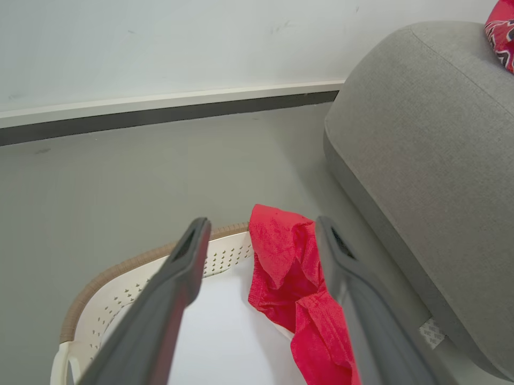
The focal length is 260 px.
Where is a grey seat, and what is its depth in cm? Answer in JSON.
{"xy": [462, 153], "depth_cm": 33.2}
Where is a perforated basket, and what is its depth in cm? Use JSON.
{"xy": [110, 293], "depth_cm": 27.9}
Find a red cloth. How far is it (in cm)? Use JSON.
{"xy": [288, 298], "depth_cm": 35.3}
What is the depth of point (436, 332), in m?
0.47
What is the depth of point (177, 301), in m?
0.07
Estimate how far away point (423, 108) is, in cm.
36.2
